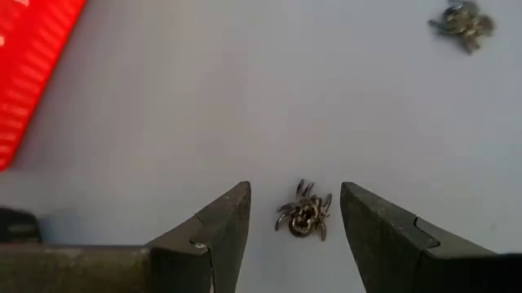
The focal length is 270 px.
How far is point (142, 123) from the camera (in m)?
0.146
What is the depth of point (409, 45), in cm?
14.7
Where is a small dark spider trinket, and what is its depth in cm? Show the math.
Pixel: (305, 212)
Opposite edges: (299, 237), (307, 185)
Size in the image = sqrt((307 - 299)^2 + (237 - 185)^2) = 53 px
Real size: about 2.6 cm
Distance = focal length * real size / size in the image = 270 * 2.6 / 53 = 13.2 cm
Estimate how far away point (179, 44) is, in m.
0.153
